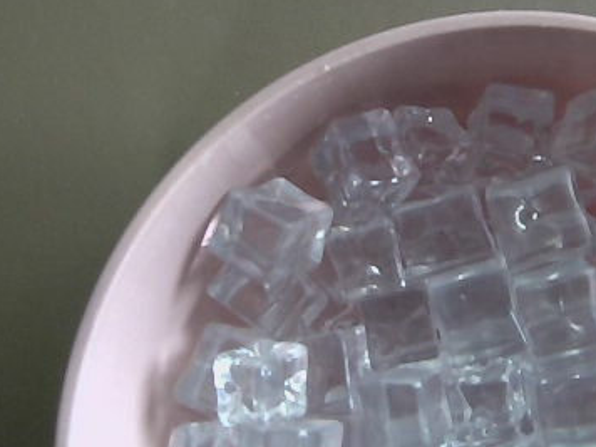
**Question:** How long would a straight line from the spot at pixel 241,163 to the spot at pixel 395,369 be, in mm?
**Answer:** 70 mm.

**Question:** What distance is the spot at pixel 241,163 from the camera at, in mm?
**Answer:** 197 mm.

**Question:** Less than 100 mm between the lens and the spot at pixel 573,210? Reply YES or NO.
**Answer:** NO.

**Question:** Which lies at a shorter distance from the camera: the spot at pixel 486,46 or the spot at pixel 387,375?
**Answer:** The spot at pixel 486,46.

**Question:** Depth to the spot at pixel 228,188, please. [mm]
**Answer:** 206 mm.

**Question:** how far away is the spot at pixel 208,374 from the camera in this shot
[mm]
**Answer:** 222 mm.

**Question:** What distance separates the spot at pixel 228,188 from the spot at pixel 486,46, in mm?
**Answer:** 76 mm.

**Question:** Say how far the spot at pixel 208,374 is from the spot at pixel 387,375. [mm]
**Answer:** 49 mm.

